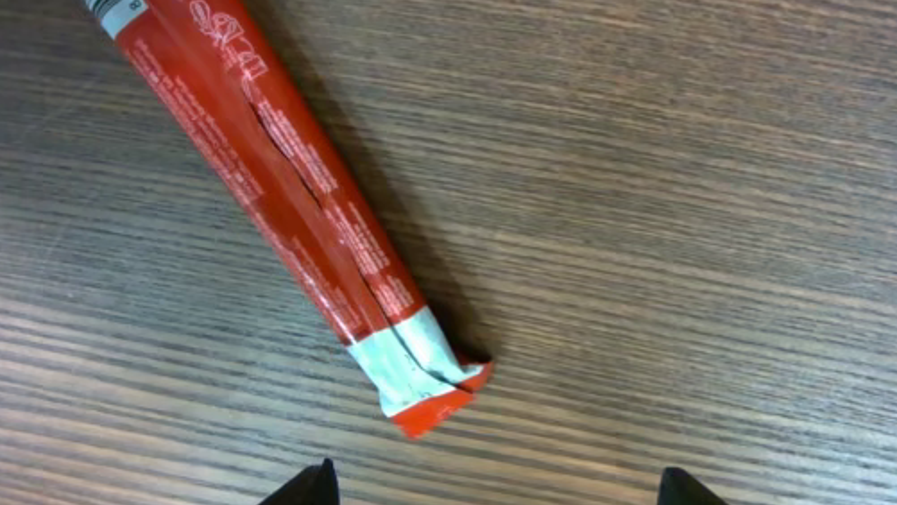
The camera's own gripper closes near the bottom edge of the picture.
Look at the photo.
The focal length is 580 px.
What's the planar correction from the current tool axis to the red wrapper at (165, 4)? Measure in cm.
Answer: About 6.6 centimetres left and 7.4 centimetres up.
Along the gripper's pointing direction, would the red wrapper at (165, 4) lie beyond a 4 centimetres advance?
Answer: Yes
